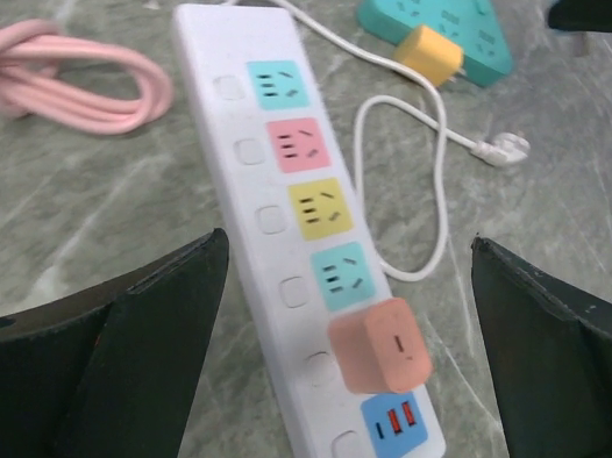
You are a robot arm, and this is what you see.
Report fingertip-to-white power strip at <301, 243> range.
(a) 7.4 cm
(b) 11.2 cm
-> b
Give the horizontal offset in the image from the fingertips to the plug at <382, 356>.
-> 1.3 cm to the right
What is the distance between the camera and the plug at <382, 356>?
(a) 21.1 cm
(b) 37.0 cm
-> a
